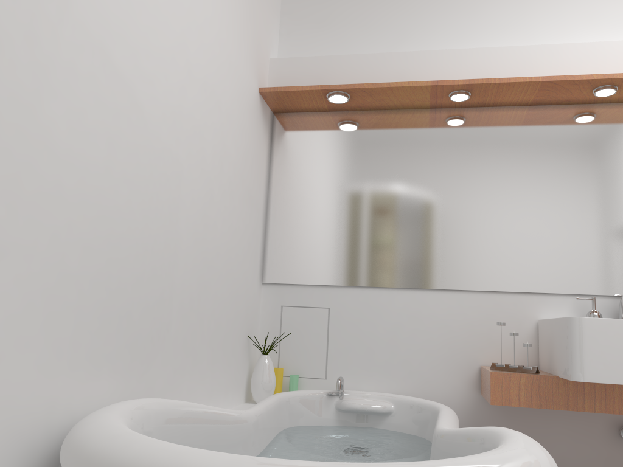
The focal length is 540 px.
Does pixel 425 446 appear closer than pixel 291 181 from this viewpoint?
Yes

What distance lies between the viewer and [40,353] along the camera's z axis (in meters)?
1.12

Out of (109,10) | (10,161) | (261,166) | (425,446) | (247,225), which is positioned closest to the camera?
(10,161)

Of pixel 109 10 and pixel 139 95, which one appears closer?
pixel 109 10

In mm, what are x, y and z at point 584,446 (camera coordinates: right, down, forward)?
(1152, 898, 2272)

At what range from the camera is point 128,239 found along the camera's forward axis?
144 centimetres

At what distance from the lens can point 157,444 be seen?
2.77 ft

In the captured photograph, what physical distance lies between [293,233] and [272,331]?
0.49 metres

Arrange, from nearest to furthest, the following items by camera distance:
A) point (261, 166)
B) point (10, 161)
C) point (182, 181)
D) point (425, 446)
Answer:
point (10, 161)
point (182, 181)
point (425, 446)
point (261, 166)

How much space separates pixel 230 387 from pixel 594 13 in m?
2.42

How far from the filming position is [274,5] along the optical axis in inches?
110

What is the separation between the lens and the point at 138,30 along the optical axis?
58.2 inches

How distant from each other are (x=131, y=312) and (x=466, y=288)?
1.57 m

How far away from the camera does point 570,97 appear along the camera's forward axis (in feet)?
8.03

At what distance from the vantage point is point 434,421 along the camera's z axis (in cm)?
206

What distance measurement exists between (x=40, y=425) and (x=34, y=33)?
2.64 ft

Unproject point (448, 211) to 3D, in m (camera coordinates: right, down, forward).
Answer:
(0.65, -0.10, 2.55)

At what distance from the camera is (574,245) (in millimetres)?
2410

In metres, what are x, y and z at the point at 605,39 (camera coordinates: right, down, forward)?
(1.39, -0.92, 2.55)

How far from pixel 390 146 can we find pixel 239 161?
0.79 meters

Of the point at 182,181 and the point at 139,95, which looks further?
the point at 182,181

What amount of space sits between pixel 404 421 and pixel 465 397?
333 millimetres

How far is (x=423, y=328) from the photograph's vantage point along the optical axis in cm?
248
